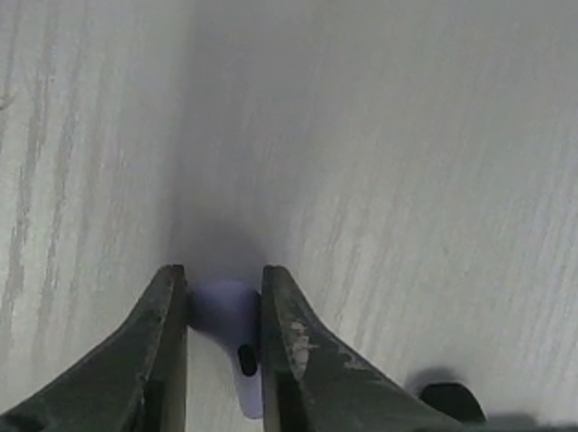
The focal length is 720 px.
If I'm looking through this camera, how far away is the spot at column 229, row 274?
Roughly 5.8 inches.
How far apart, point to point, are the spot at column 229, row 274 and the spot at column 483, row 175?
Just about 2.2 inches.
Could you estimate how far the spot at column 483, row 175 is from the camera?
It's about 5.8 inches away.
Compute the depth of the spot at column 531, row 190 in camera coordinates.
Close to 5.9 inches.
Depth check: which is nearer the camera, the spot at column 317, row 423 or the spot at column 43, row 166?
That's the spot at column 317, row 423.
